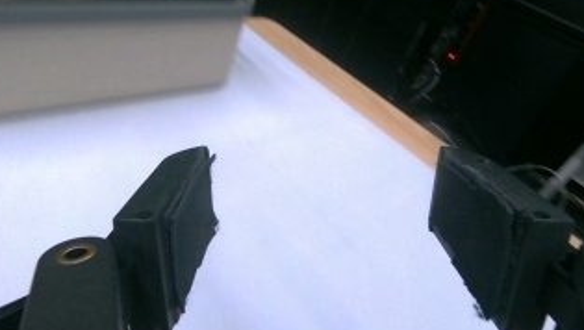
1. Find the bin. Give the pixel, then the depth in centimetres.
x=73, y=54, 28.7 cm
2. Distance, pixel x=80, y=279 to pixel x=479, y=138?
185.1 cm
3. Would you say pixel x=451, y=164 sits under 6.8 cm away from the camera?
Nope
